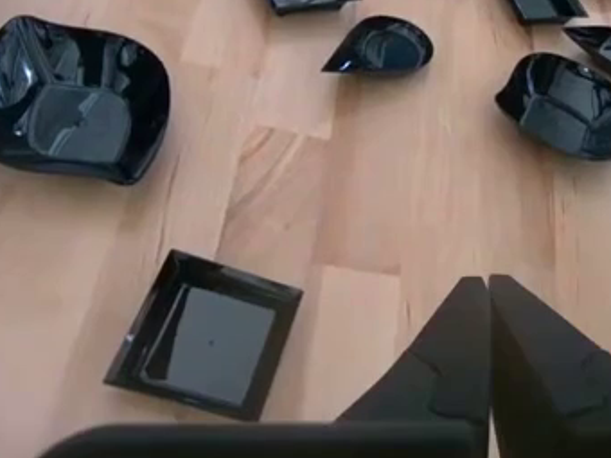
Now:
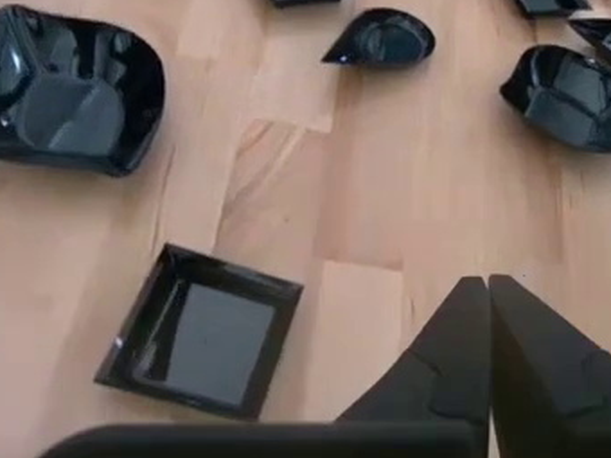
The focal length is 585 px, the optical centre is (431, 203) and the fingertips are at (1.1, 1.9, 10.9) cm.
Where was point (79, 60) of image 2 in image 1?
[85, 69]
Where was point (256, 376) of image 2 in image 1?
[257, 377]
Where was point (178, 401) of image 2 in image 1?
[183, 401]
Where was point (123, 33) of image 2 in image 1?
[129, 44]
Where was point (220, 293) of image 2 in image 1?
[219, 296]
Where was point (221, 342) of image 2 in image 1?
[223, 343]
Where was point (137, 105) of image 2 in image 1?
[143, 115]
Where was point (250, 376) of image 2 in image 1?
[252, 376]
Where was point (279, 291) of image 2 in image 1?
[279, 295]
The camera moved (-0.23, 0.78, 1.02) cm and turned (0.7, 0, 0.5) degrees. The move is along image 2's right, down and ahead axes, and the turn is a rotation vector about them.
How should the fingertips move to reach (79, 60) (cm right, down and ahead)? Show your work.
Match in image 1: (85, 69)
Lens distortion: small, but the parallax is too slight for a reliable depth
Depth by eye ≈ 28.3 cm
Right of the camera ≈ -17.2 cm
Down from the camera ≈ -7.0 cm
Offset = (right, down, depth) − fingertips = (-17.2, -7.0, 28.3) − (1.1, 1.9, 10.9) = (-18.3, -8.9, 17.4) cm
Would closing now pinch that exact spot? no
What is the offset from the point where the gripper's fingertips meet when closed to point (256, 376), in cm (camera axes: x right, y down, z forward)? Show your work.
Match in image 1: (257, 377)
Lens distortion: small, but the parallax is too slight for a reliable depth
Depth by eye ≈ 24.1 cm
Right of the camera = (x − centre x) × depth / focal length = (256 − 431) × 24.1 / 585 = -7.2 cm
Down from the camera = (y − centre y) × depth / focal length = (376 − 203) × 24.1 / 585 = 7.1 cm
Offset = (right, down, depth) − fingertips = (-7.2, 7.1, 24.1) − (1.1, 1.9, 10.9) = (-8.3, 5.2, 13.2) cm
Would closing now pinch that exact spot? no
